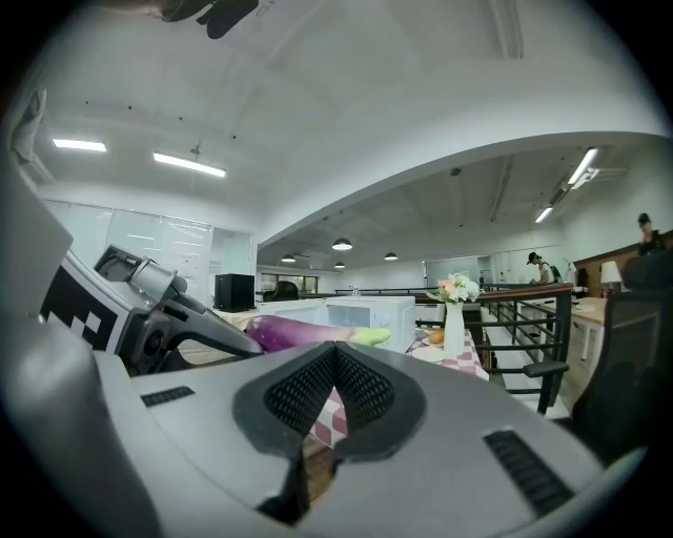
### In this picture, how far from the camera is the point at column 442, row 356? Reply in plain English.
The image puts the point at column 442, row 356 at a depth of 0.54 m.

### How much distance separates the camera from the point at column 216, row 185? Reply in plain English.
The depth of the point at column 216, row 185 is 2.89 m.

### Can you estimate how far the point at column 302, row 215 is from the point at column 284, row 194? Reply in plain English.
A straight line from the point at column 284, row 194 to the point at column 302, row 215 would be 0.99 m long.

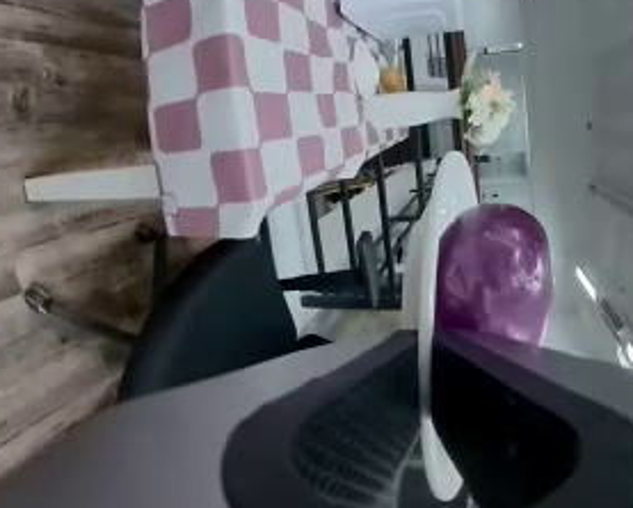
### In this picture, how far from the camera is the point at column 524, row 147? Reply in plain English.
The image puts the point at column 524, row 147 at a depth of 5.32 m.

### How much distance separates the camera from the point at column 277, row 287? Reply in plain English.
The depth of the point at column 277, row 287 is 1.04 m.

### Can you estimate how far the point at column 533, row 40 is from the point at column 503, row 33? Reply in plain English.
A straight line from the point at column 503, row 33 to the point at column 533, row 40 would be 0.58 m long.

